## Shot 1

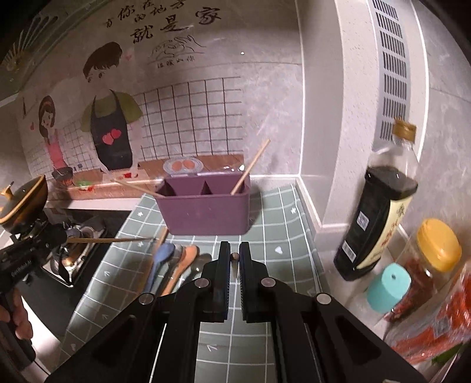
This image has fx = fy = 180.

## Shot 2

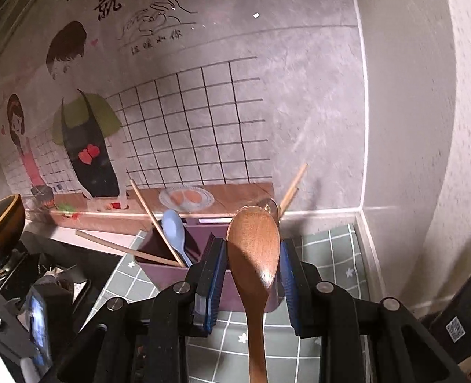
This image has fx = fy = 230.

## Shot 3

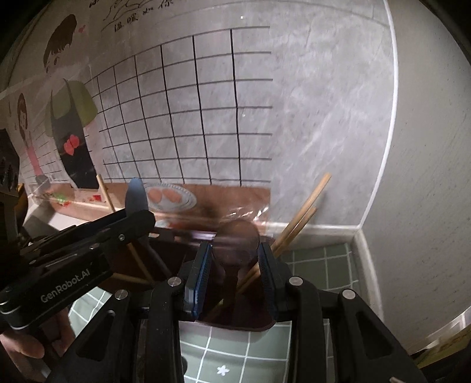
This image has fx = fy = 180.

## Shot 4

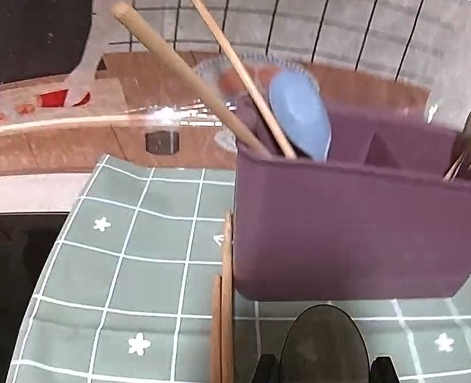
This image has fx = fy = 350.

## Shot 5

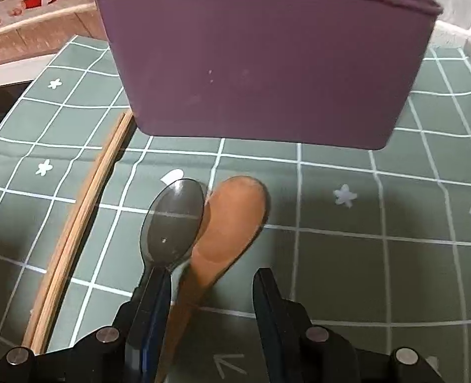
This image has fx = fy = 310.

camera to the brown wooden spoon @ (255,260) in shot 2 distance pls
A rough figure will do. About 11 centimetres.
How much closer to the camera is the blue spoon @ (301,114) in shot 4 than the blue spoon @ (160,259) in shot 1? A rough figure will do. 10 centimetres.
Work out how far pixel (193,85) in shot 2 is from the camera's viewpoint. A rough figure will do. About 30 centimetres.
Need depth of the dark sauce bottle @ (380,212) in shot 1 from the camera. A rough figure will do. About 17 centimetres.
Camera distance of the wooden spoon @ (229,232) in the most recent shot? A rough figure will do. About 15 centimetres.
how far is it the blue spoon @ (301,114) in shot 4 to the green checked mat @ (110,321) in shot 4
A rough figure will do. About 17 centimetres.
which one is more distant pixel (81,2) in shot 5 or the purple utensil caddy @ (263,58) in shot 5 Pixel (81,2) in shot 5.
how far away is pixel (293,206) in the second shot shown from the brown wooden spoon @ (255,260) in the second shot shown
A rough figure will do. About 28 centimetres.
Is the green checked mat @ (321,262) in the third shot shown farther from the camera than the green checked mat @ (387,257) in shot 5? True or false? True.
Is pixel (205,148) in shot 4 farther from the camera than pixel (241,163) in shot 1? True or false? False.
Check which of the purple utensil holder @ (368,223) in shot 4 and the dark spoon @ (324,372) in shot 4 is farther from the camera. The purple utensil holder.
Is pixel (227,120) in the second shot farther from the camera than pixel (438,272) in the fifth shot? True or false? True.
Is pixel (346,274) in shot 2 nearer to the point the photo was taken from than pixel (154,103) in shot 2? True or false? True.
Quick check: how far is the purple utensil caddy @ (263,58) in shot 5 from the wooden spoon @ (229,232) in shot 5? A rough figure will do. About 9 centimetres.
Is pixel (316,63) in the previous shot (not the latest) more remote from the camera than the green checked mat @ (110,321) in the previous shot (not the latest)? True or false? True.
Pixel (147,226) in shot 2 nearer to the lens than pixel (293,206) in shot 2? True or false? False.
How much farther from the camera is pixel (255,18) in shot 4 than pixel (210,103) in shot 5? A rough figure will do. 10 centimetres.
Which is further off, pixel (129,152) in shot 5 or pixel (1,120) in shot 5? Pixel (1,120) in shot 5.
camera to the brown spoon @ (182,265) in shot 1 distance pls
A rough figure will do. About 31 centimetres.
